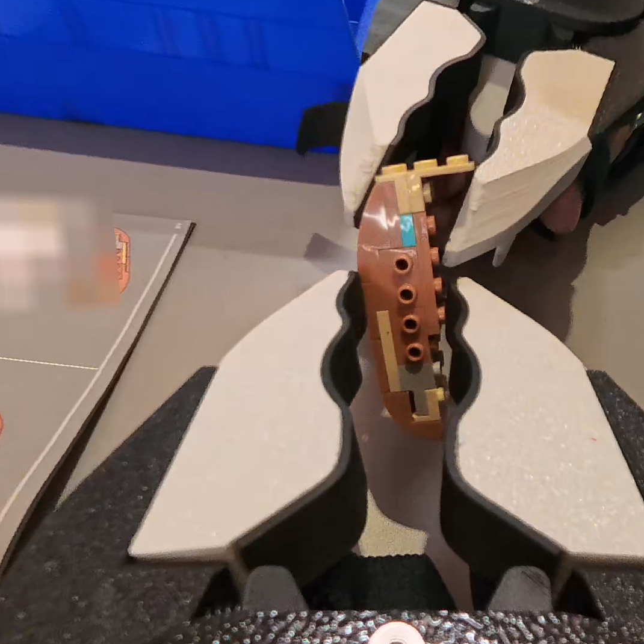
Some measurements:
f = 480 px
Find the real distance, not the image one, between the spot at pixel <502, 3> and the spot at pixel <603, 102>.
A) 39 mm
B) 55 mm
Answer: B
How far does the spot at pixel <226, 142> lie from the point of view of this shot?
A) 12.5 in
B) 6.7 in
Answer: A
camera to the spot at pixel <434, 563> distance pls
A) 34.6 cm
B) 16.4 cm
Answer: B
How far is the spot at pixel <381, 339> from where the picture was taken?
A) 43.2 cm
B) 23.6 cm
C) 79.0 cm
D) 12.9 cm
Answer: D
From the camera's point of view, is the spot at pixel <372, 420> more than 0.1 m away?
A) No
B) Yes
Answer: B
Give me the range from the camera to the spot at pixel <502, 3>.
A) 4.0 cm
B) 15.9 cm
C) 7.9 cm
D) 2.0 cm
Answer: B
